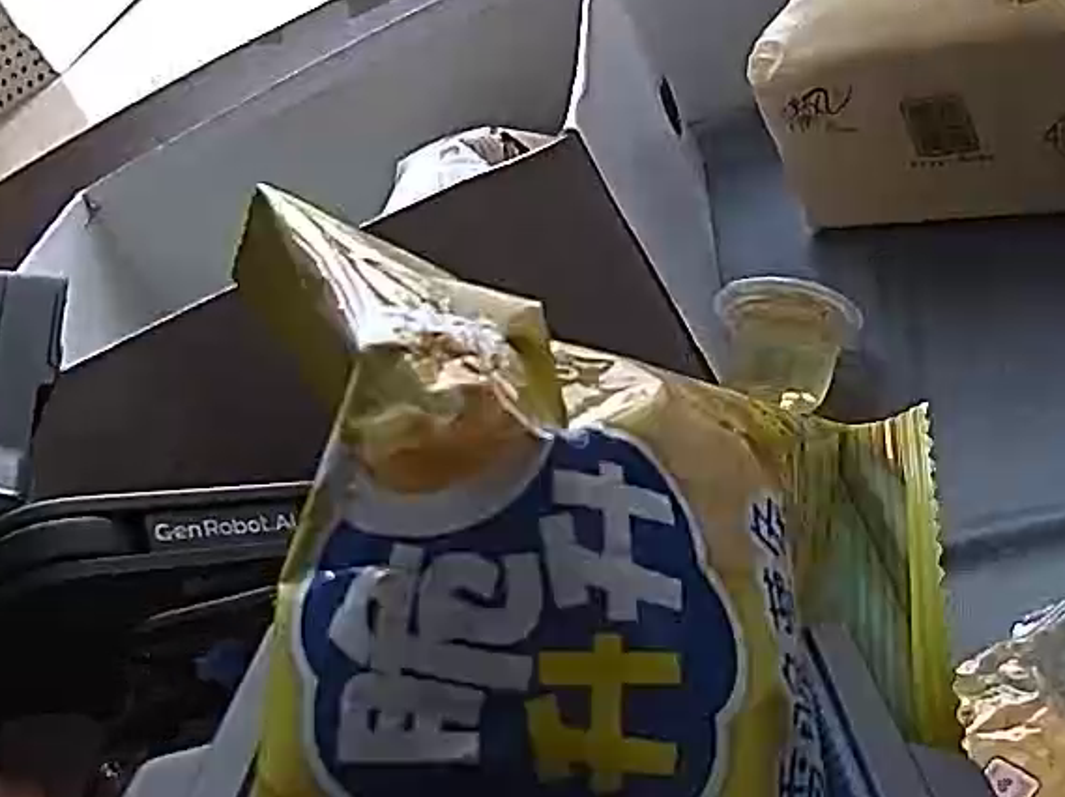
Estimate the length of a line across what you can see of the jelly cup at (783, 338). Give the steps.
Real size ~ 4.1 cm
Edges: (717, 316), (843, 358)
Apparent size = sqrt((843 - 717)**2 + (358 - 316)**2) = 133 px
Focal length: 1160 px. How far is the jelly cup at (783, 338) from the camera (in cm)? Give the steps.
Distance = focal length * real size / apparent size = 1160 * 4.1 / 133 = 35.8 cm
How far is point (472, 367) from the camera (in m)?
0.099
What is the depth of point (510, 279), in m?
0.323
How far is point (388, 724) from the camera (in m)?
0.082
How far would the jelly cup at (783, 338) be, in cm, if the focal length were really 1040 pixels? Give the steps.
Distance = focal length * real size / apparent size = 1040 * 4.1 / 133 = 32.1 cm
